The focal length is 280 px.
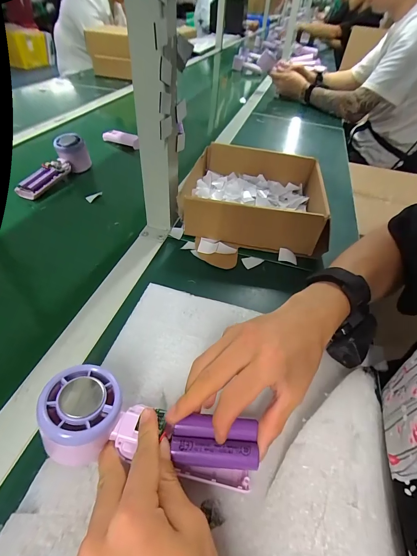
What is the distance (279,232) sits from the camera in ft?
1.341

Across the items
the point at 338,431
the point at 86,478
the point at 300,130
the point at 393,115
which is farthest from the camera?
the point at 393,115

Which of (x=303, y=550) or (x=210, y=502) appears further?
(x=210, y=502)

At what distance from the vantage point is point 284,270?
1.335ft

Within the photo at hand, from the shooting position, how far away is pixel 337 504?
0.207 meters

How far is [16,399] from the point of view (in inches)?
10.38

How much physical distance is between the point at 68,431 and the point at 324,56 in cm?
269.1

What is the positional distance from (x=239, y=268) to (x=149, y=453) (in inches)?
10.56

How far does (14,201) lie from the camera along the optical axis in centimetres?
56.3

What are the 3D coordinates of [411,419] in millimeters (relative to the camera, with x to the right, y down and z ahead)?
(147, 102, 205)

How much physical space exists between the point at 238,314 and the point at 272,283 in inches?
3.33

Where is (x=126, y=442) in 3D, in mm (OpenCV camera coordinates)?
(-61, 123, 212)

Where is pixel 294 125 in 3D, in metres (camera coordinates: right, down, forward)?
(0.273, -0.481, 0.898)

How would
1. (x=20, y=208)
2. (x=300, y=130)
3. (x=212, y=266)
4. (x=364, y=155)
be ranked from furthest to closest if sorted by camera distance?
1. (x=364, y=155)
2. (x=300, y=130)
3. (x=20, y=208)
4. (x=212, y=266)

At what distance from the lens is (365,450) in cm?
23.1

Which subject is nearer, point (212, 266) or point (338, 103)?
point (212, 266)

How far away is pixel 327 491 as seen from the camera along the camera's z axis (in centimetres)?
21.1

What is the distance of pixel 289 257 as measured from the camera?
0.434 metres

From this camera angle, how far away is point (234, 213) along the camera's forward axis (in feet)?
1.300

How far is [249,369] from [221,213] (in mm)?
252

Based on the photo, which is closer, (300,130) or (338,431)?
(338,431)

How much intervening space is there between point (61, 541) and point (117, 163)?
579 millimetres

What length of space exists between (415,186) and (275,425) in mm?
815
